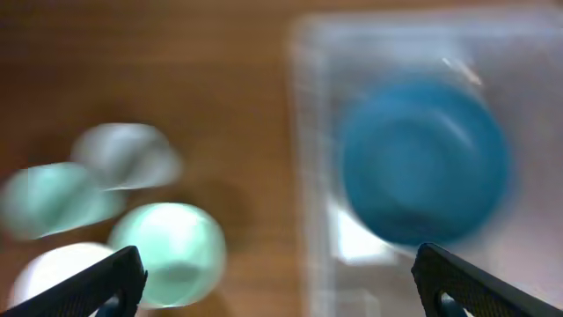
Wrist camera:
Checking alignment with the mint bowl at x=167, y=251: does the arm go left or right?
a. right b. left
b.
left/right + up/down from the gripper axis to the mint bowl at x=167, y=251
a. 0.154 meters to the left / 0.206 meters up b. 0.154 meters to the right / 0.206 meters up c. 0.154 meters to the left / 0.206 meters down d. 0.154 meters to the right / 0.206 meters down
c.
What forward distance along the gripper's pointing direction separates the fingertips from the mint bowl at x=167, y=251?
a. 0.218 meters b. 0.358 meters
a.
